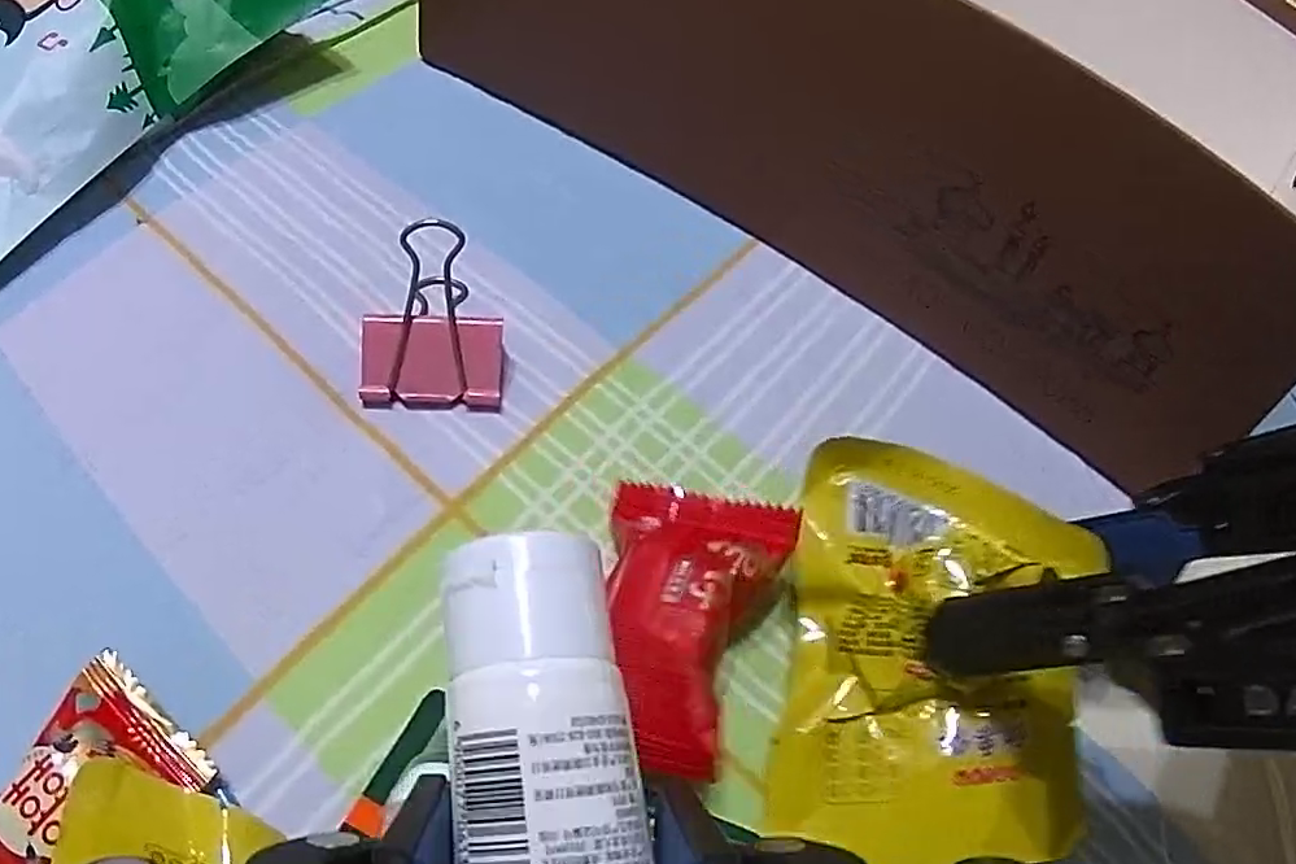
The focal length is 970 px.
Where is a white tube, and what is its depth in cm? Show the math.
Position in the image: (544, 728)
Opposite edges: (451, 802), (643, 797)
Apparent span = √((643 − 451)² + (802 − 797)²) = 192 px
Real span ≈ 2.9 cm
Depth = focal length × real span ÷ apparent span = 970 × 2.9 ÷ 192 = 14.7 cm
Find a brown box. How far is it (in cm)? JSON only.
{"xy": [902, 156], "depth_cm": 25.9}
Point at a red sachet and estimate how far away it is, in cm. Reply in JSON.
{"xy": [688, 622], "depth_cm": 22.3}
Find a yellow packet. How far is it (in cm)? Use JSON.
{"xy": [915, 675], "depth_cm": 21.3}
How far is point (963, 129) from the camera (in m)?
0.238
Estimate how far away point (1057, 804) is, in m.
0.208
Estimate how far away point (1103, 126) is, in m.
0.207
